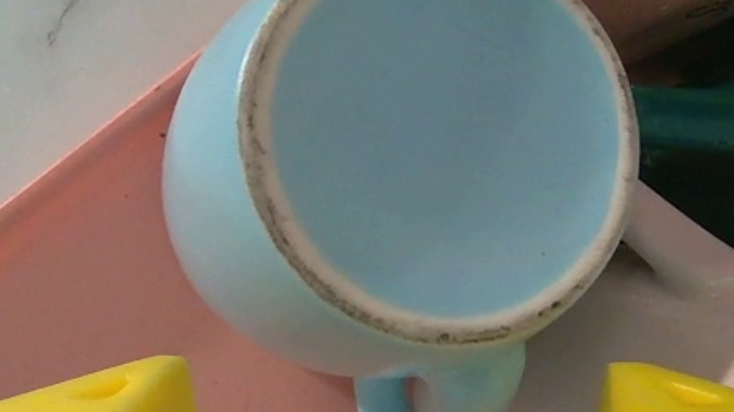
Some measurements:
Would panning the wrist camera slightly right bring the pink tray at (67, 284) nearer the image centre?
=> no
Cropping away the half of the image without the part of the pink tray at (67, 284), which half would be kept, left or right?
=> left
